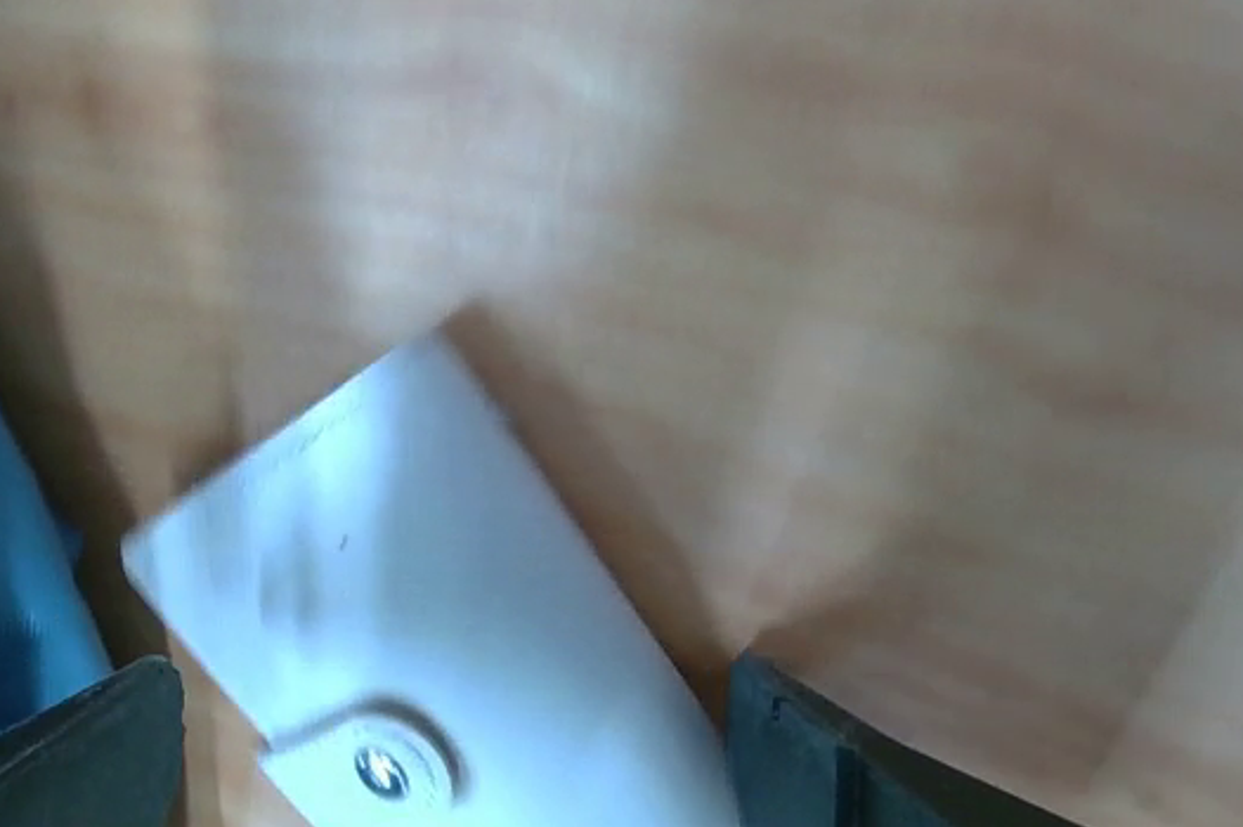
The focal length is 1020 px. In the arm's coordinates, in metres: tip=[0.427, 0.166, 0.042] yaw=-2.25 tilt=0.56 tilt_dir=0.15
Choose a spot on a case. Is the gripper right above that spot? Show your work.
Case: pixel (473, 740)
Spot straight below the gripper: (469, 661)
Gap right in the picture ~ 0.001 m
Gap up in the picture ~ -0.014 m
Picture right, in the arm's axes = (cos(yaw), sin(yaw)) = (cos(-2.25), sin(-2.25)) = (-0.628, -0.778)
Picture up, in the arm's axes = (-sin(yaw), cos(yaw)) = (0.778, -0.628)
Move = gap right * picture right + gap up * picture up = 0.001 * (-0.628, -0.778) + (-0.014) * (0.778, -0.628) = (-0.012, 0.008) m
Target = tip + move = (0.427, 0.166) + (-0.012, 0.008) = (0.415, 0.174) m
Length of the move = sqrt((-0.012)**2 + 0.008**2) = 0.014 m
Lined up (within 0.02 m)? 0.014 < 0.02, so yes
